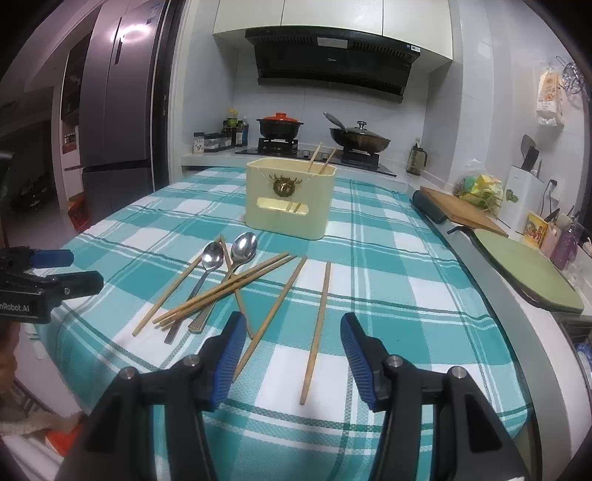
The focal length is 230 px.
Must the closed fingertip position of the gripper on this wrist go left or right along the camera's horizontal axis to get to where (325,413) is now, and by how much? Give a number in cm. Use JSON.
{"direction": "right", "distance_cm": 2.7}

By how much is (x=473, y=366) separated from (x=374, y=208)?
0.517 metres

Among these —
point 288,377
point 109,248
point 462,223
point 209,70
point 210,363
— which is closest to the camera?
point 210,363

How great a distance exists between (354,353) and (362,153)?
1.129 m

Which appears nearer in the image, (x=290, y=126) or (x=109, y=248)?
(x=109, y=248)

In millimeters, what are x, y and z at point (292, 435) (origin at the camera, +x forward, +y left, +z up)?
(137, 0, -140)

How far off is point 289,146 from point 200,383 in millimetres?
1188

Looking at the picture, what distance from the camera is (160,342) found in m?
0.195

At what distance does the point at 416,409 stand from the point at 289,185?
0.368 m

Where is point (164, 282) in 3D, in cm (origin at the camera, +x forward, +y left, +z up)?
(27.8, 17.7, -3.7)

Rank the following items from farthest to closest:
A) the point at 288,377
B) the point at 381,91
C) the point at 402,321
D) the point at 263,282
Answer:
the point at 381,91 > the point at 263,282 > the point at 402,321 > the point at 288,377

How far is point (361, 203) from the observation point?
2.133 feet

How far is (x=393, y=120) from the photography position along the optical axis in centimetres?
113.3

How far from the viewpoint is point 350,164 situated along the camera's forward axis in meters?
0.953

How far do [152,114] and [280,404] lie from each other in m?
1.165

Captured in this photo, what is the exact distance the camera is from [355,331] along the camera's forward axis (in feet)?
0.324

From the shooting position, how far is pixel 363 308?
0.278m

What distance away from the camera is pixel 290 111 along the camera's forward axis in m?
1.235

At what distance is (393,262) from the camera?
0.382 m

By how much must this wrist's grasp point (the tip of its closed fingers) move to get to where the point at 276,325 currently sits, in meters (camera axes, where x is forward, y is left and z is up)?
(0.114, 0.018, -0.040)

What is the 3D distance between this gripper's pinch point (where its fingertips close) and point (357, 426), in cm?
11.9

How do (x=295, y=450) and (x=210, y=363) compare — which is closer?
(x=210, y=363)

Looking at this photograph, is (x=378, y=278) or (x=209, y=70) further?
(x=209, y=70)

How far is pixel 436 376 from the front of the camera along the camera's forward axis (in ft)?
0.216

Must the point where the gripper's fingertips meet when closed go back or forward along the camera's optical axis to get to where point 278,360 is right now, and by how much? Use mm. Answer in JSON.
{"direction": "forward", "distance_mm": 74}

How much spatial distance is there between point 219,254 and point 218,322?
0.117 meters

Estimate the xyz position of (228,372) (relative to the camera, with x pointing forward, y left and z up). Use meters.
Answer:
(0.082, 0.026, -0.048)
